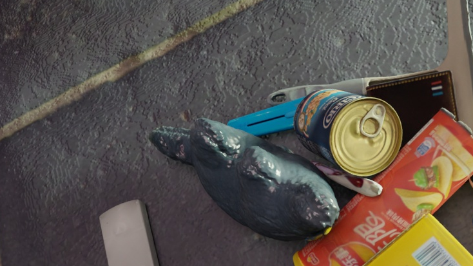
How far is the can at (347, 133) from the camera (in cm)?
60.4
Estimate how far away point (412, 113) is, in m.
0.62
